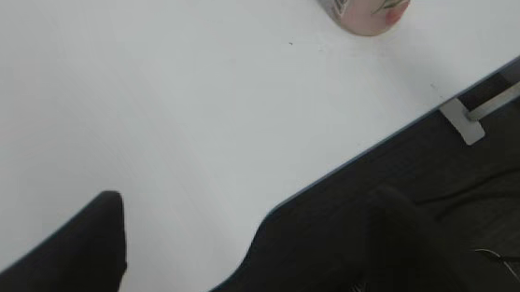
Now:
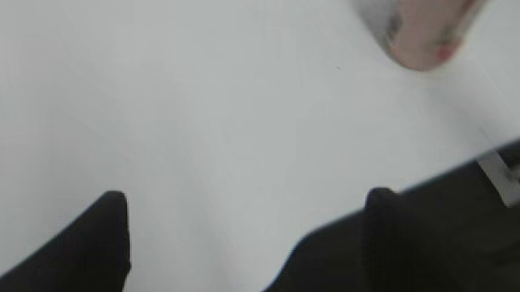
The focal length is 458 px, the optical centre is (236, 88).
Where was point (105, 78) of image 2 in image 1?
[90, 86]
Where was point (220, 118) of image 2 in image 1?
[209, 122]
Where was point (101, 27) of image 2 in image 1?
[83, 34]
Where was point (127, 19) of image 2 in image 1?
[110, 24]
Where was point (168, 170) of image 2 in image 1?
[158, 177]
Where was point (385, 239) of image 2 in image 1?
on the gripper
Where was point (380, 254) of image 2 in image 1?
on the gripper
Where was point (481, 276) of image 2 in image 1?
on the gripper
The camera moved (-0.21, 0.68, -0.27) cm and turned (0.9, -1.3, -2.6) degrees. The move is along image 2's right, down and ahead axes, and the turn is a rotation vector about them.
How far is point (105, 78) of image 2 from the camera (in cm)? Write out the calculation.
Same point in image 1: (90, 86)
Lens distortion: small
Corrected for the turn = (90, 86) rotated by (-0.9, 1.3, 2.6) degrees = (101, 87)
Disparity in y = 87 - 78 = 9 px, too small to triangulate
Depth ≈ 36.1 cm
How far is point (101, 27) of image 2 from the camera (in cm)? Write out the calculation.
Same point in image 1: (83, 34)
Lens distortion: small
Corrected for the turn = (83, 34) rotated by (-0.9, 1.3, 2.6) degrees = (97, 35)
Disparity in y = 35 - 27 = 8 px, too small to triangulate
Depth ≈ 38.5 cm
